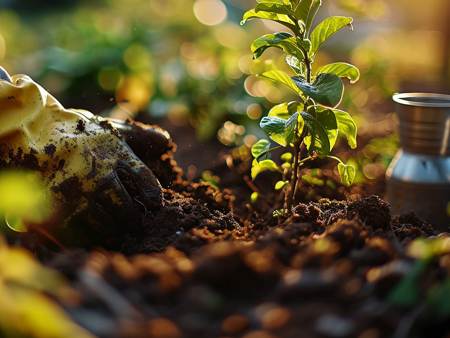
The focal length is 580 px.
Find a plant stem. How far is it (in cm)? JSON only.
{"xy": [295, 169], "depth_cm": 56.2}
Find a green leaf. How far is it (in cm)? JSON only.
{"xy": [270, 18], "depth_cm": 53.0}
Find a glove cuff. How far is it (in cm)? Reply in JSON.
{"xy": [9, 114], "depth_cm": 55.8}
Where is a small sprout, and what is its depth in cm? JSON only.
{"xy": [306, 85], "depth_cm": 49.3}
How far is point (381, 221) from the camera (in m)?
0.508
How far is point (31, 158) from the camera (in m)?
0.550
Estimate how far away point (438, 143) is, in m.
0.630
